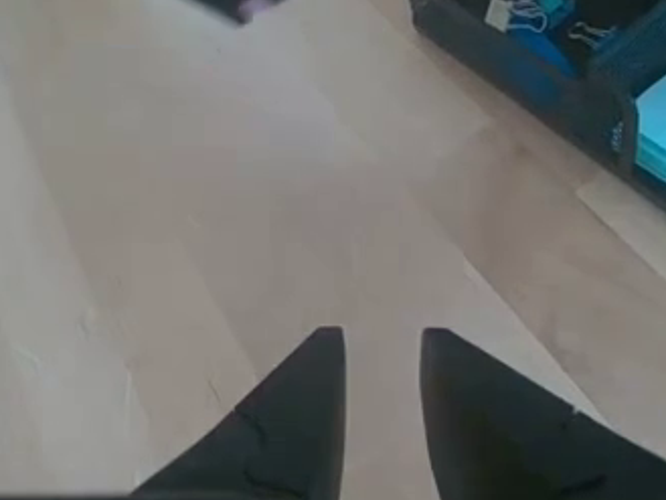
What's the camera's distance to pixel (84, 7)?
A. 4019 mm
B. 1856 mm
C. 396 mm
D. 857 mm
C
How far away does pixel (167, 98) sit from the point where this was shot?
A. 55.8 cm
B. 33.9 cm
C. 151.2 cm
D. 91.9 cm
B
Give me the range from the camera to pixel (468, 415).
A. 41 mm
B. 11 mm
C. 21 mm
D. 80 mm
D
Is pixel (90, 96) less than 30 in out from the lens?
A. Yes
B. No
A
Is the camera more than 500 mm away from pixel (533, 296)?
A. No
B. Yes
A
